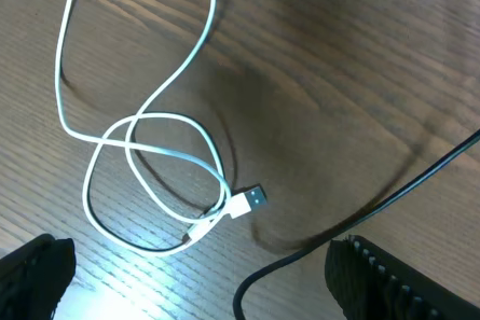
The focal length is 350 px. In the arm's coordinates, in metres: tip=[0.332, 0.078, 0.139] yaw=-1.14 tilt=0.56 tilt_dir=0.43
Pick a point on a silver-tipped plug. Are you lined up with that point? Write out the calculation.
Silver-tipped plug: at (248, 197)
Going straight down, the gripper lands at: (200, 203)
Gap right in the picture: about 0.033 m
Gap up in the picture: about 0.005 m
Picture right, in the arm's axes = (cos(yaw), sin(yaw)) = (cos(-1.14), sin(-1.14)) = (0.418, -0.909)
Picture up, in the arm's axes = (-sin(yaw), cos(yaw)) = (0.909, 0.418)
Move = gap right * picture right + gap up * picture up = 0.033 * (0.418, -0.909) + 0.005 * (0.909, 0.418) = (0.018, -0.028) m
Target = tip + move = (0.332, 0.078) + (0.018, -0.028) = (0.350, 0.050) m
Distance to move = sqrt(0.018^2 + (-0.028)^2) = 0.033 m
Lined up (within 0.02 m)? 0.033 >= 0.02, so no
